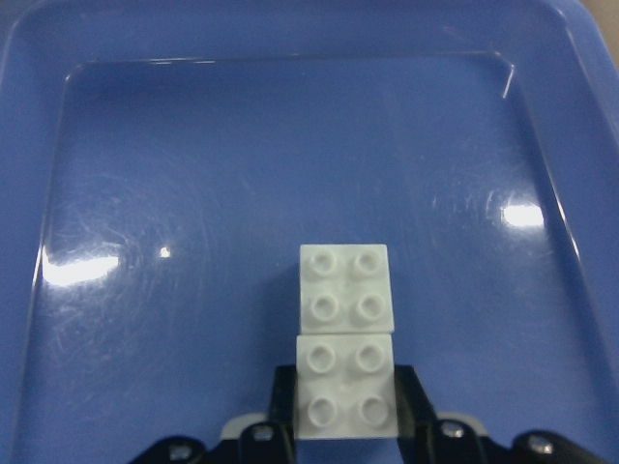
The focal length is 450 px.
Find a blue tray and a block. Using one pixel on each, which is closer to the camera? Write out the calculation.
Blue tray: at (188, 140), depth ≈ 20.0 cm
Block: at (344, 277), depth ≈ 15.7 cm
Depths: 15.7 < 20.0
Closer: block
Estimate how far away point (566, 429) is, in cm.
16.2
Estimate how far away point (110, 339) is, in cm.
16.6
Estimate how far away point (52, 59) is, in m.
0.201
